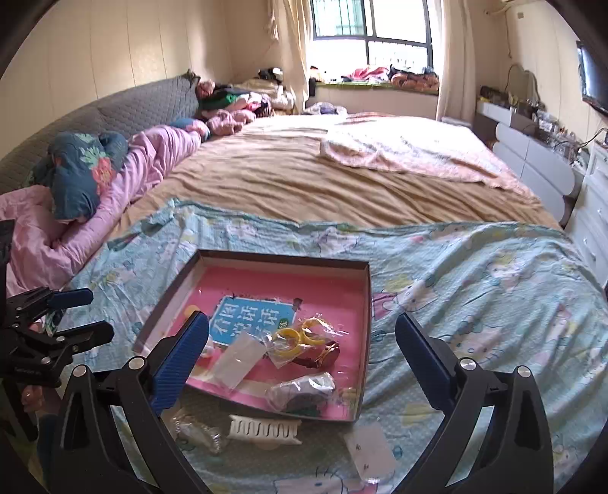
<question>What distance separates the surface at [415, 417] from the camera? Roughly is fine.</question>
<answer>0.2 meters</answer>
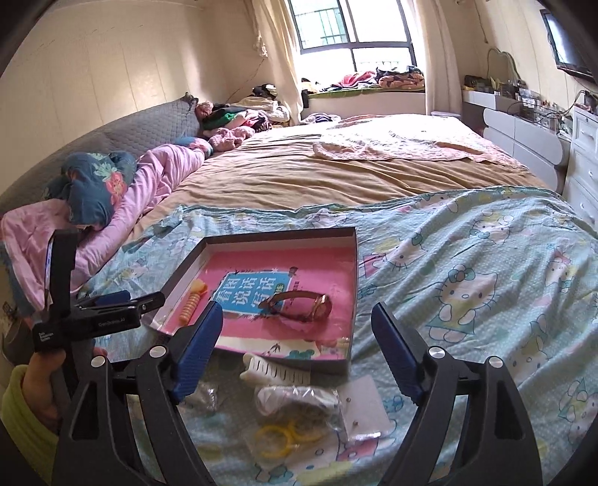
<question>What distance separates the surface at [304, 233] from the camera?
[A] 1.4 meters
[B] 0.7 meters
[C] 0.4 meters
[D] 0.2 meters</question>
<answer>[C] 0.4 meters</answer>
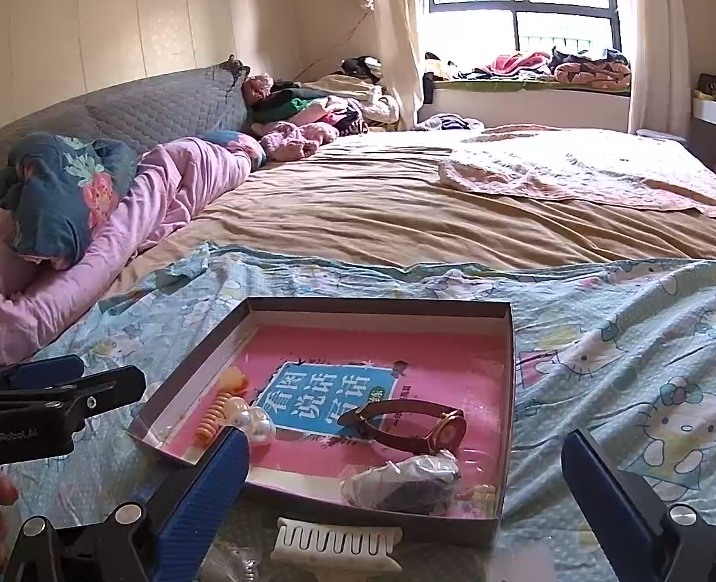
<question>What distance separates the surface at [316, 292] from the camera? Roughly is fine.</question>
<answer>0.5 meters</answer>
